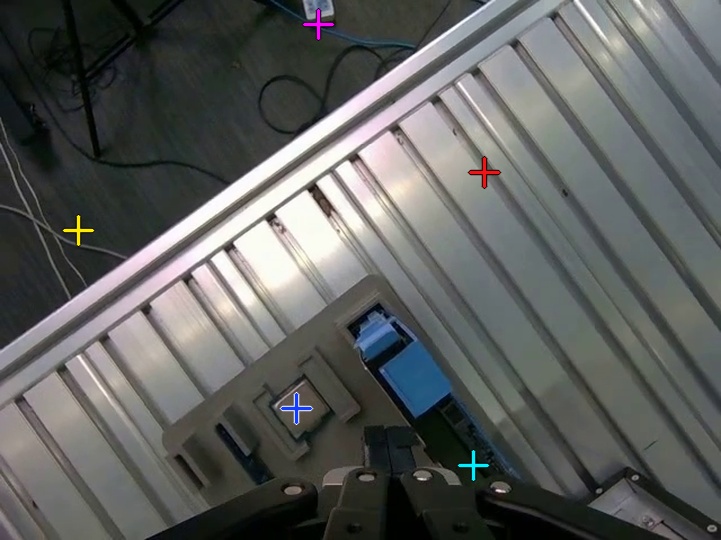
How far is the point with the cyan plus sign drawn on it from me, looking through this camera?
192 millimeters
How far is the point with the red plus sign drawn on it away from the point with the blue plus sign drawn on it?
234 millimeters
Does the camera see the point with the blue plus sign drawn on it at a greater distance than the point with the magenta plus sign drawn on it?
no
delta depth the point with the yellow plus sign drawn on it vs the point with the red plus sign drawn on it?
827 millimeters
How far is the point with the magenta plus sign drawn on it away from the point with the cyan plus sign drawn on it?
1272 millimeters
